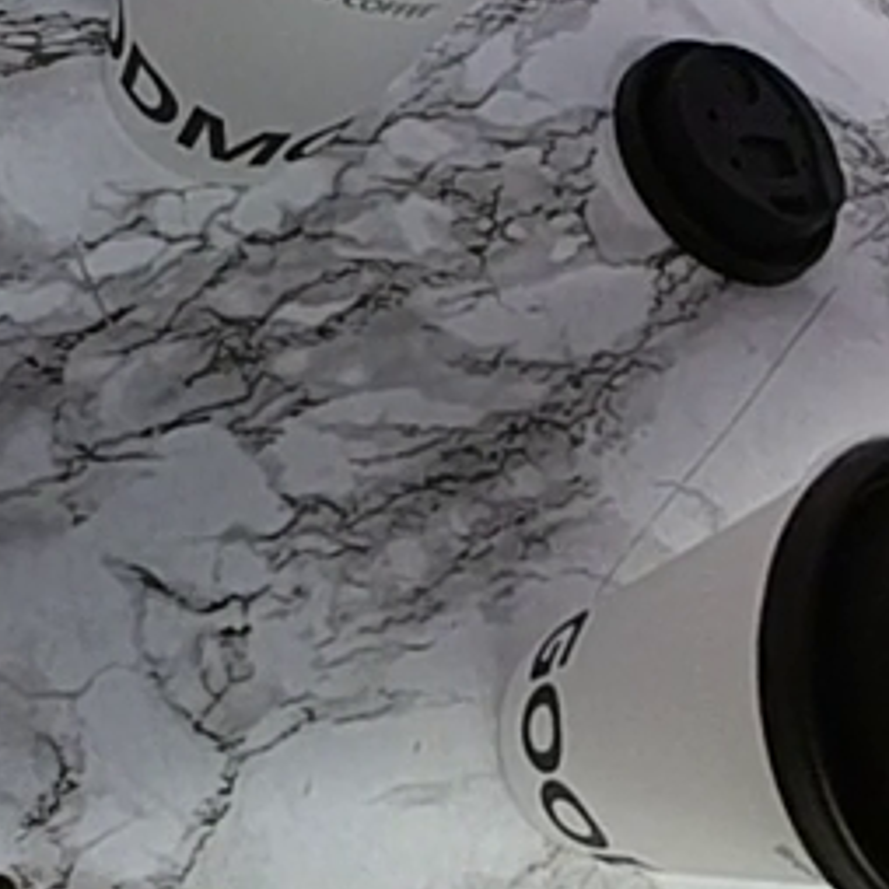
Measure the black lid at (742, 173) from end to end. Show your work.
Physical span ≈ 8.8 cm
Endpoints: (654, 49), (810, 268)
Span in the image = √((810 − 654)² + (268 − 49)²) = 269 px
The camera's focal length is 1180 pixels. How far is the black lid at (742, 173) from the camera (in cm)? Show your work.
Distance from the camera = focal length × physical span / span in the image = 1180 × 8.8 / 269 = 38.6 cm
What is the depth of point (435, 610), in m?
0.270
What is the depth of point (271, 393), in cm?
27.0
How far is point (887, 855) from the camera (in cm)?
15.9
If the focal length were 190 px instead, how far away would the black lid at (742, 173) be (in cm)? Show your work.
Distance from the camera = focal length × physical span / span in the image = 190 × 8.8 / 269 = 6.2 cm
